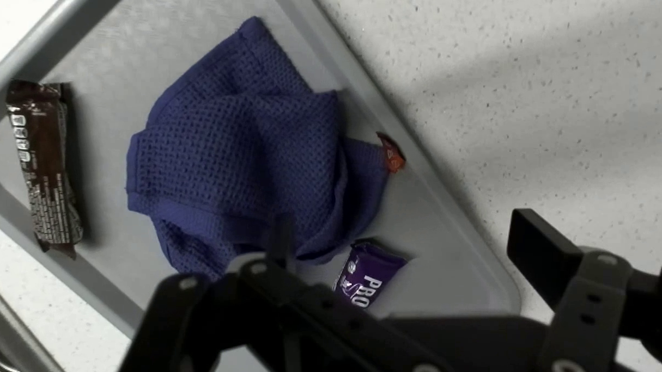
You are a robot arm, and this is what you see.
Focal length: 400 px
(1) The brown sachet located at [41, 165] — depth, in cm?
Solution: About 28.2 centimetres
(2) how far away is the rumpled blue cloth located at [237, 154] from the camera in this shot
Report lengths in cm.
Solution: About 25.5 centimetres
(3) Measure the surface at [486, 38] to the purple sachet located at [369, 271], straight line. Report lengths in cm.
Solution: About 19.0 centimetres
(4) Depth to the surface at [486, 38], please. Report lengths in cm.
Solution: About 26.7 centimetres
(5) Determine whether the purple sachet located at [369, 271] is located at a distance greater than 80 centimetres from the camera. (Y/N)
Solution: N
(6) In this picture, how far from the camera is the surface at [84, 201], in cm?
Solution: About 32.3 centimetres
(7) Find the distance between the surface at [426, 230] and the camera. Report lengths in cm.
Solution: About 32.2 centimetres
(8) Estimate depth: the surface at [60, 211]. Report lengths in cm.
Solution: About 29.8 centimetres
